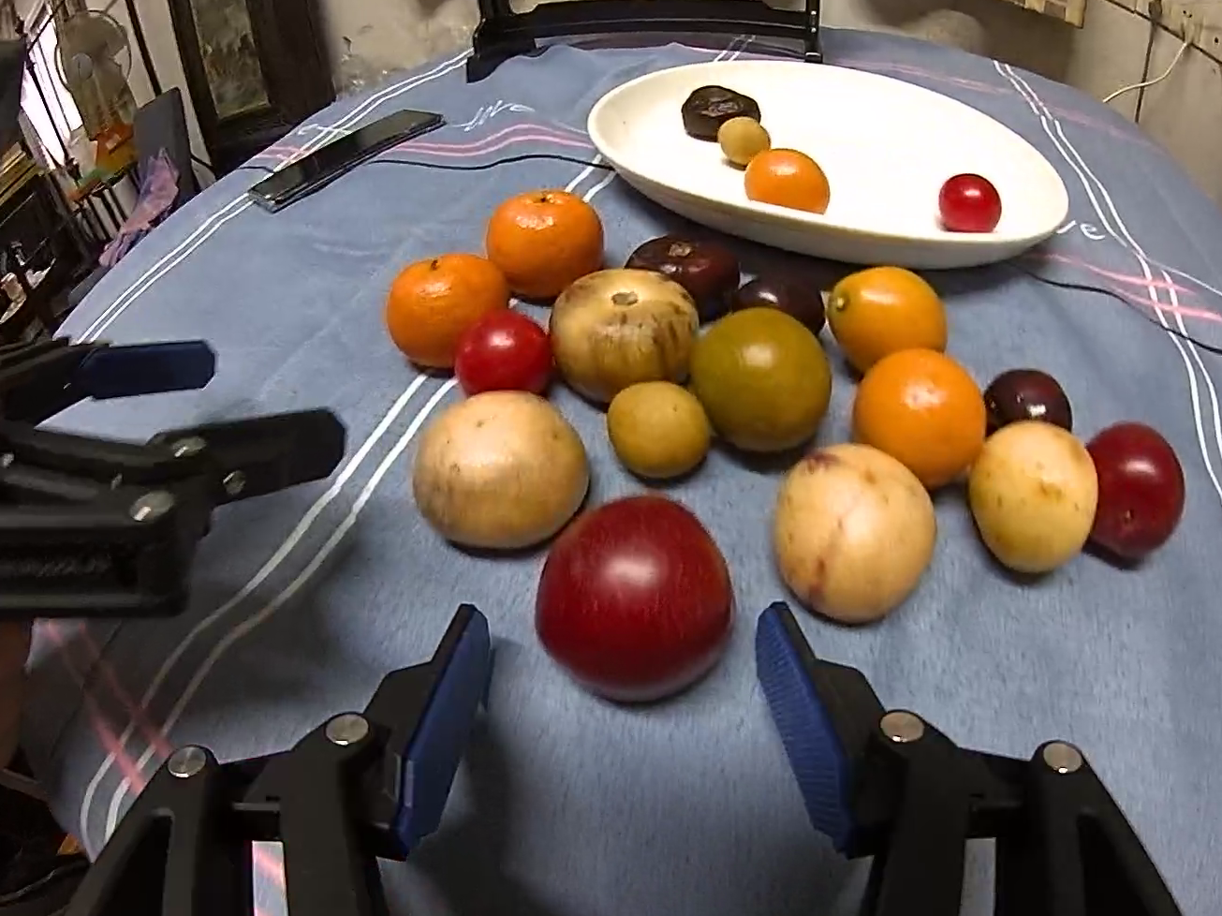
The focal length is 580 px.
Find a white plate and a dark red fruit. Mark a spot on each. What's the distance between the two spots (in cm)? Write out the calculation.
White plate: at (885, 140), depth ≈ 28.4 cm
Dark red fruit: at (635, 587), depth ≈ 9.9 cm
Offset in the image plane ≈ 27.2 cm
Depth offset = 28.4 - 9.9 = 18.5 cm
Distance = sqrt(offset in the image plane^2 + depth offset^2) = sqrt(27.2^2 + 18.5^2) = 32.9 cm
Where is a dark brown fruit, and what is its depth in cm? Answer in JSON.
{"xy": [708, 106], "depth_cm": 27.5}
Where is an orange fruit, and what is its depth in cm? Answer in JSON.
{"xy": [921, 410], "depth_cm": 12.9}
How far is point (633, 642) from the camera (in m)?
0.098
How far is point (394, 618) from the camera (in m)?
0.137
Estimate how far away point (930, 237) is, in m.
0.169
